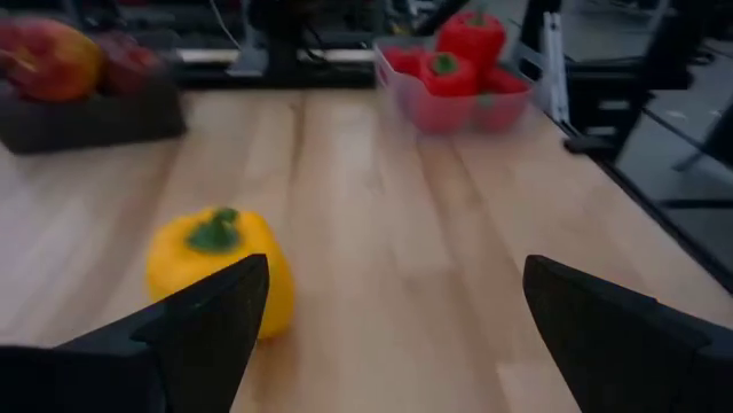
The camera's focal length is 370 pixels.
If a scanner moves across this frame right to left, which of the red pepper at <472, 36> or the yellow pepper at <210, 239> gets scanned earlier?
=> The red pepper
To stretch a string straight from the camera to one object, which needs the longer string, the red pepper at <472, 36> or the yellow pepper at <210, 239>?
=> The red pepper
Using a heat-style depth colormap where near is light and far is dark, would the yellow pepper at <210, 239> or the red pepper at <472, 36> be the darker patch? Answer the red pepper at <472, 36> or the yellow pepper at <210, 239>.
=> The red pepper
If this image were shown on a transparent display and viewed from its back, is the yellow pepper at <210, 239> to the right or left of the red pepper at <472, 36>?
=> Right
